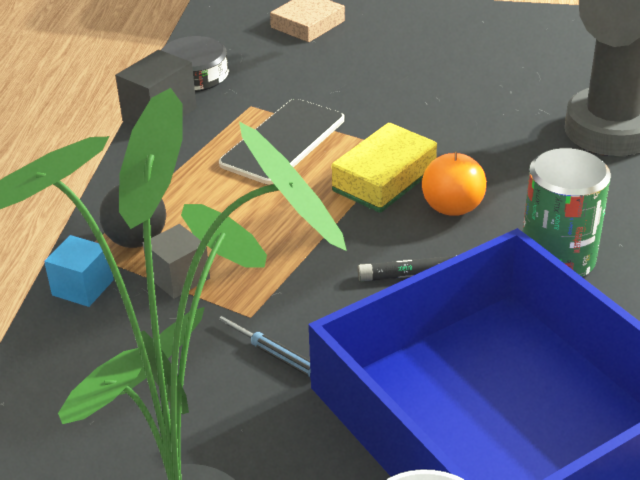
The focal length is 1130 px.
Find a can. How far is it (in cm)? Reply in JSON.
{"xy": [567, 206], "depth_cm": 102.9}
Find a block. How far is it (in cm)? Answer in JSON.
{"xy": [154, 82], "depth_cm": 127.9}
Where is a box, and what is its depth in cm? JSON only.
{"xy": [307, 18], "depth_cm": 147.4}
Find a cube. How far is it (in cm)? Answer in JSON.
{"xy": [78, 271], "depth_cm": 105.2}
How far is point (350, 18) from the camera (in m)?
1.52
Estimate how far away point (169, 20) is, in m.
2.83
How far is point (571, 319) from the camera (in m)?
1.00
